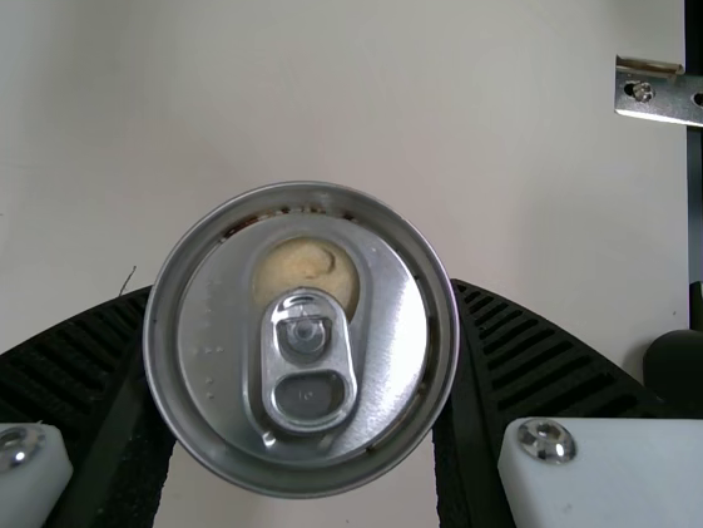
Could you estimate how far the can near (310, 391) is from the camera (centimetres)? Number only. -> 9.0
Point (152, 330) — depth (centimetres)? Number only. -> 9.4
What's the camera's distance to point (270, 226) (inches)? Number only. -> 4.0
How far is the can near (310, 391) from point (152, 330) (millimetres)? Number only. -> 33
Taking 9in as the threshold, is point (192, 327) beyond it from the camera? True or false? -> false
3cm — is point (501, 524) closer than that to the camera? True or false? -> false
